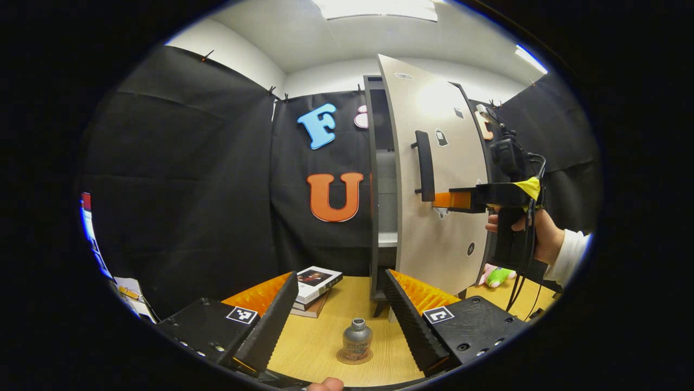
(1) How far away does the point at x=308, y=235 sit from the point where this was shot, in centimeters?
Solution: It's 90.0 cm away.
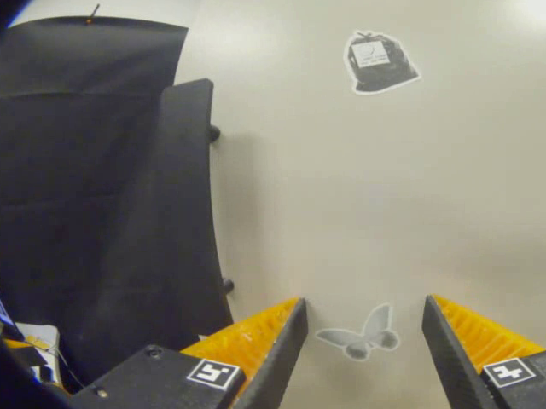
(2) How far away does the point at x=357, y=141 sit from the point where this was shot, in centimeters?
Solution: It's 17.0 cm away.
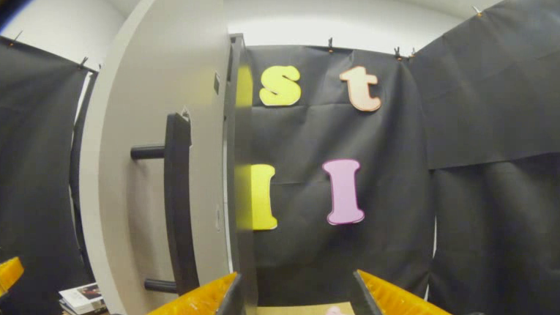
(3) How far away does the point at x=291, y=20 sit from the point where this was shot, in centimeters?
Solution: It's 115.1 cm away.
